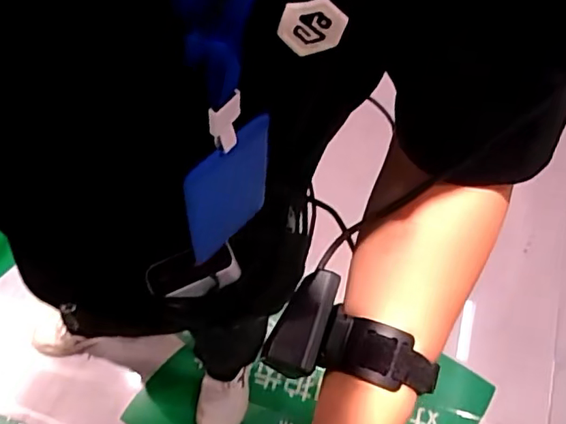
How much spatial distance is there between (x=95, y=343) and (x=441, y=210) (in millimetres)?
1162

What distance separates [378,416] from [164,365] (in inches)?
45.47

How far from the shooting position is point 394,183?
379 mm

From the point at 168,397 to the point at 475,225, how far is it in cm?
116.2

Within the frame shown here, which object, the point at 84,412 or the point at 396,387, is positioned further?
the point at 84,412

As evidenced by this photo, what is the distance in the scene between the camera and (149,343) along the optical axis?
1358 millimetres

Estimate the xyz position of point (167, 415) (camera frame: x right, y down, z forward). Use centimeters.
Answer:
(-28.2, 49.6, 132.5)

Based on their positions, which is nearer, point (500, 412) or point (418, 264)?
point (418, 264)

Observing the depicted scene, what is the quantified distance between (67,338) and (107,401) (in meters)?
0.203

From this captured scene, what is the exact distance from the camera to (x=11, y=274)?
150.2cm

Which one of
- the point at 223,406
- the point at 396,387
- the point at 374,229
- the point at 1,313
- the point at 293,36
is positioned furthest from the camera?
the point at 1,313

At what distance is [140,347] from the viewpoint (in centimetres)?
135.8

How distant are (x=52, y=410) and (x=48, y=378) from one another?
0.260ft

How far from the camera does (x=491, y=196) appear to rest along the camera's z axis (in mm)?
355

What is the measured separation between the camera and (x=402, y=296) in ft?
1.118

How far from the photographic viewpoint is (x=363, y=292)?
0.354m

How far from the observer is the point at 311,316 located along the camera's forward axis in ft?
1.137

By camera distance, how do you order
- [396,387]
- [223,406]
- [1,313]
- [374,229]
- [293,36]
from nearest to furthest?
1. [293,36]
2. [396,387]
3. [374,229]
4. [223,406]
5. [1,313]

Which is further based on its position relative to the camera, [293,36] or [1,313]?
[1,313]

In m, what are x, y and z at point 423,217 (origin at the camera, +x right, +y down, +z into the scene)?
(0.091, 0.003, 0.354)

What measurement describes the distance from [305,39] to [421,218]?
0.527ft

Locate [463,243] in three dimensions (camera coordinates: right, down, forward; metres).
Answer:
(0.117, 0.021, 0.354)

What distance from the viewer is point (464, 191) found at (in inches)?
13.96
